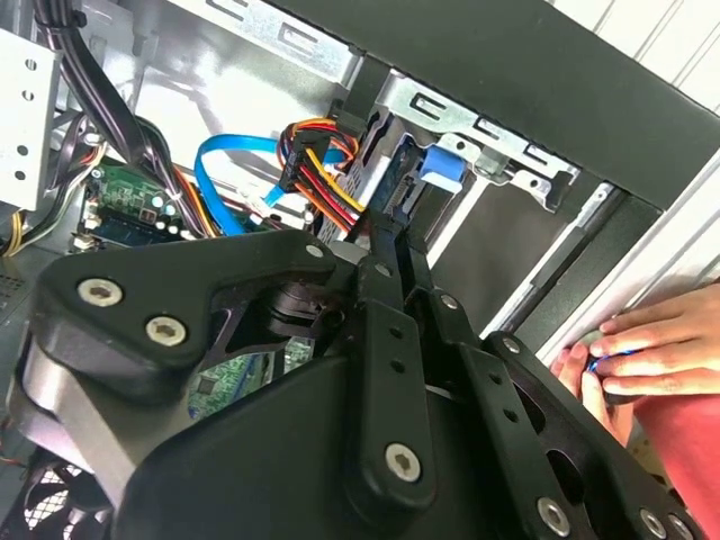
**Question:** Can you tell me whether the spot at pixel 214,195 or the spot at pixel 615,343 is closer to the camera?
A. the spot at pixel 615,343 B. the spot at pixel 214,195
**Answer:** B.

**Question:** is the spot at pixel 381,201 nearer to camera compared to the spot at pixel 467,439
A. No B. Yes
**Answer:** A.

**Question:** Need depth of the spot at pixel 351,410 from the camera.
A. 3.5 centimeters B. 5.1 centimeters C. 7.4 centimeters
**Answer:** C.

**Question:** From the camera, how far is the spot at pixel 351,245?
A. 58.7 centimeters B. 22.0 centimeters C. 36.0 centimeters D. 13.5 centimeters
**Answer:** D.

